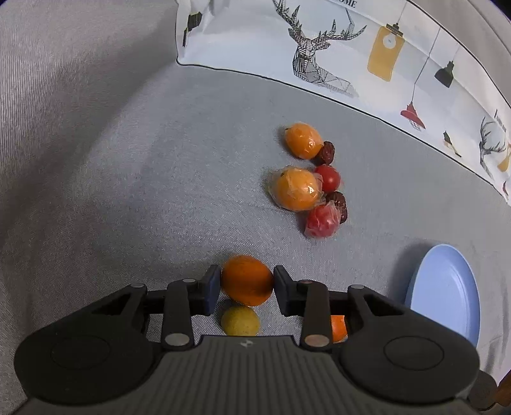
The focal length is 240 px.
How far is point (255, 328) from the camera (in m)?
0.15
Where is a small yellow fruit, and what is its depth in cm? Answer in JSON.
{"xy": [240, 320], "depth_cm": 14.7}
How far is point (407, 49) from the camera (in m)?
0.31
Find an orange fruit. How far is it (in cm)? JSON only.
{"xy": [247, 280], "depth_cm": 13.8}
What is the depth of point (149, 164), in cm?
20.6
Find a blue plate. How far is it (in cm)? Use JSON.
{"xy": [442, 293], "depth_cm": 22.2}
